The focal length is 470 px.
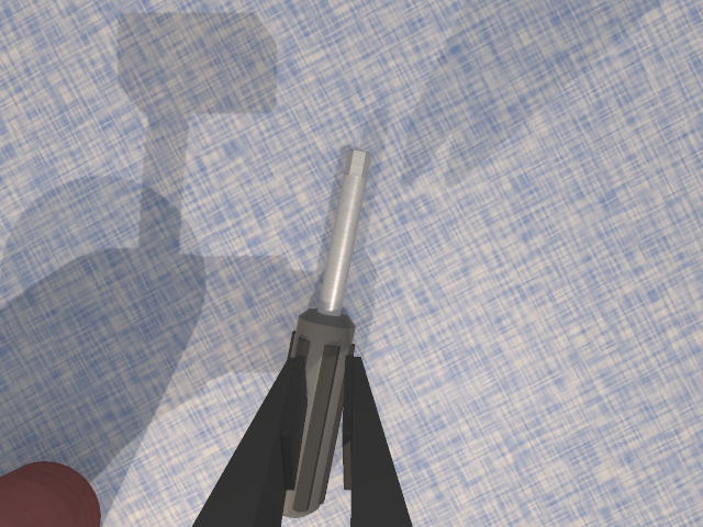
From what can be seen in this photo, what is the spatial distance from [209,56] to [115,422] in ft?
0.522

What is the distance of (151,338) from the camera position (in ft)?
0.656

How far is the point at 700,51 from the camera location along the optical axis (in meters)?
0.191

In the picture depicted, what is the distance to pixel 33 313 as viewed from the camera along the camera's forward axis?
20.1cm

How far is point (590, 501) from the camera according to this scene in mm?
198

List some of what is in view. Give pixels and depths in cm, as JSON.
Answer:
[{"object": "screwdriver", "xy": [327, 347], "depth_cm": 17.4}]

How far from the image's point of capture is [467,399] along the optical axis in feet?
0.650

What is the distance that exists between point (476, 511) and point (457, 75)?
18.2 cm

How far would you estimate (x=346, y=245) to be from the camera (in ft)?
0.592

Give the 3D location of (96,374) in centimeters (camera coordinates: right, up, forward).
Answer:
(-10.9, -4.7, 20.1)

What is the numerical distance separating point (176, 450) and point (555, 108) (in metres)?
0.214

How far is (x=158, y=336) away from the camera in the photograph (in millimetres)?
200

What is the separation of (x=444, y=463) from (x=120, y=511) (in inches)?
5.52

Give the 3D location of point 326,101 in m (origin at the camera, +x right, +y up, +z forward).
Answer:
(-0.010, 0.067, 0.195)

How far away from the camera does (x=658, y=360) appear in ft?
0.642
